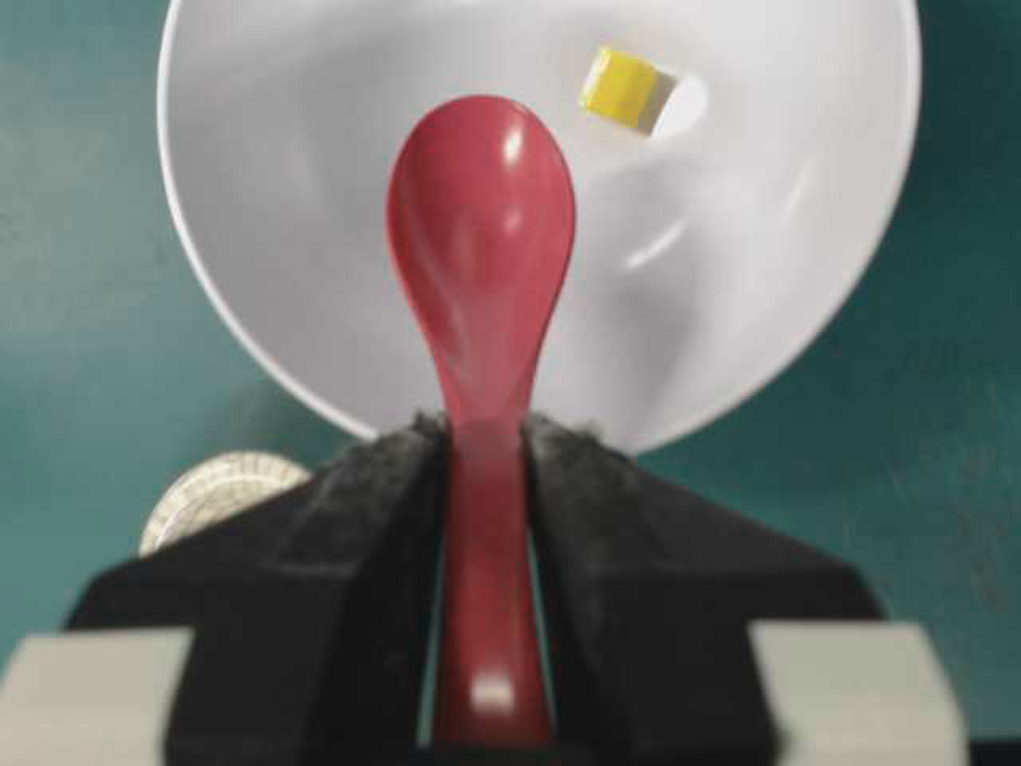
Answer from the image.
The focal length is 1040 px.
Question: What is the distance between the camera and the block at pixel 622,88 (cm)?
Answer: 25.5 centimeters.

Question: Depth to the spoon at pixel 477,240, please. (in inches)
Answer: Its depth is about 7.0 inches.

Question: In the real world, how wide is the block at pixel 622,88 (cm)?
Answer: Roughly 1.6 centimeters.

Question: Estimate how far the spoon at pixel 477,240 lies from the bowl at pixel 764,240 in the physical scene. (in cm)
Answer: Around 8.9 centimeters.

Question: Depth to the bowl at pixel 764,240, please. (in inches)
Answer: It's roughly 9.4 inches from the lens.

